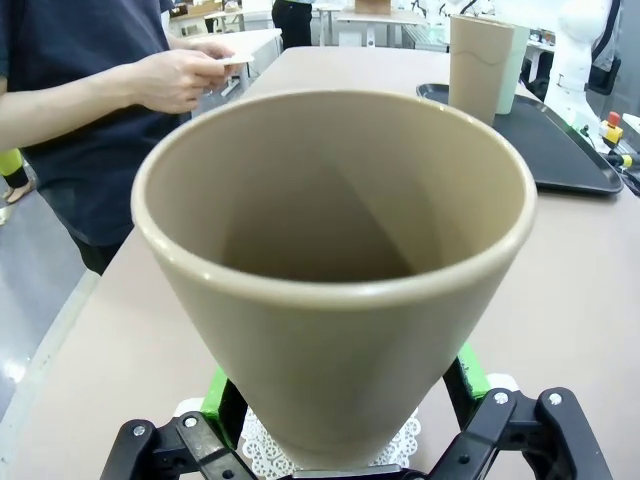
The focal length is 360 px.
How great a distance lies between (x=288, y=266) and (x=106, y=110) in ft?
1.27

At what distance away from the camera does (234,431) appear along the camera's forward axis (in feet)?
0.34

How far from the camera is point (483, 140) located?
3.13 inches

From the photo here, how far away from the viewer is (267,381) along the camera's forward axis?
67 millimetres

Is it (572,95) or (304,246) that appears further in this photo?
(572,95)

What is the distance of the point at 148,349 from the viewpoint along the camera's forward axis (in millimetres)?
217

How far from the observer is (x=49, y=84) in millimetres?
349

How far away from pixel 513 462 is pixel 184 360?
206 millimetres

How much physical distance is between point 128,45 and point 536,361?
59.3cm

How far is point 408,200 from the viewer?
0.11 m

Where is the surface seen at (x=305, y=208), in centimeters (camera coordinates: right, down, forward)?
(-0.4, -1.1, 11.8)

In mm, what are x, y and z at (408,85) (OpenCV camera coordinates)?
(167, -295, 620)

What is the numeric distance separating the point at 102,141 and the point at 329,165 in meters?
0.45

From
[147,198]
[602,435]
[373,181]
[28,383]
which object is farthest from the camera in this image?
[28,383]

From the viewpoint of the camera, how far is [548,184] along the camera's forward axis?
33.8 centimetres

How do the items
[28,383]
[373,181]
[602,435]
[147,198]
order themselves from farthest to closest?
[28,383], [602,435], [373,181], [147,198]

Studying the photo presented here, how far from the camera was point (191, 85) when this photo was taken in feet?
1.28

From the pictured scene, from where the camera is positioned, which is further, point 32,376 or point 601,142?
point 32,376

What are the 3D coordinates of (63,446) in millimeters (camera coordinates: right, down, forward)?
(-157, 125, 157)

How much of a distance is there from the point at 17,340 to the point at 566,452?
1.86 metres

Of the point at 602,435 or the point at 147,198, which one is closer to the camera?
the point at 147,198

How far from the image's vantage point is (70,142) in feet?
1.30

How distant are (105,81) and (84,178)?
6.12 inches
